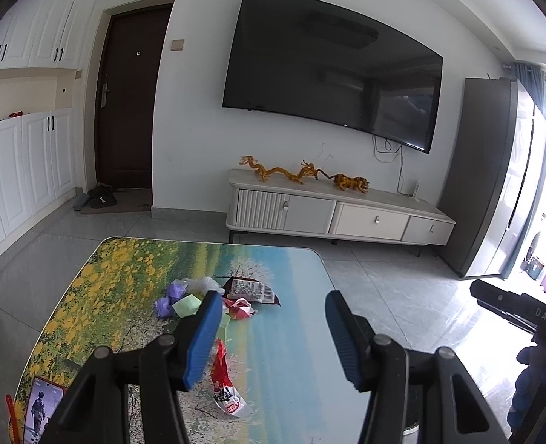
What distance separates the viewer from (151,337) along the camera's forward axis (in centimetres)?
30.3

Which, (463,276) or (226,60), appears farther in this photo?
(463,276)

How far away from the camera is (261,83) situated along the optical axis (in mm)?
1226

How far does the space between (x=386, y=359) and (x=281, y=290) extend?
1.347 ft

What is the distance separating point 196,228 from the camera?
1561 mm

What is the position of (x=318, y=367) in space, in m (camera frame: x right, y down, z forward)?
(0.070, 0.224, 0.304)

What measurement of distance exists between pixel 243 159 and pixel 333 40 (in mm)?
1004

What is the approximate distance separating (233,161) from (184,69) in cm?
73.6

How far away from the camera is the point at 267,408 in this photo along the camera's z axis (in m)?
0.234

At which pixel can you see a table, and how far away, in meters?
(285, 342), 0.344 meters

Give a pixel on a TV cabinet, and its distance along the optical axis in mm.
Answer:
[334, 214], 1412 mm

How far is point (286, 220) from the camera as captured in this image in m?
1.395

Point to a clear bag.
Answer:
(202, 284)

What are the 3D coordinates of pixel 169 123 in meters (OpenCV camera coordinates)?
(-0.689, -0.667, 1.342)

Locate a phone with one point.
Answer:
(42, 410)

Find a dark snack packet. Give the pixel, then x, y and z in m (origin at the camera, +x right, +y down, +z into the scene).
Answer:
(253, 289), at (-0.036, 0.123, 0.410)

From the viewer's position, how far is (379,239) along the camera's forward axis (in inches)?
60.57

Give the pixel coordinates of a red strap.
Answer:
[13, 425]

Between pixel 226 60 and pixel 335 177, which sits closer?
pixel 226 60

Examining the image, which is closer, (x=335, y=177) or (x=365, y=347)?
(x=365, y=347)

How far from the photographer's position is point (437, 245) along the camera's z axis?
1774 mm

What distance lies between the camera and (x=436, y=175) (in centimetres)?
168.8

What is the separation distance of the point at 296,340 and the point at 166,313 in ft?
0.736
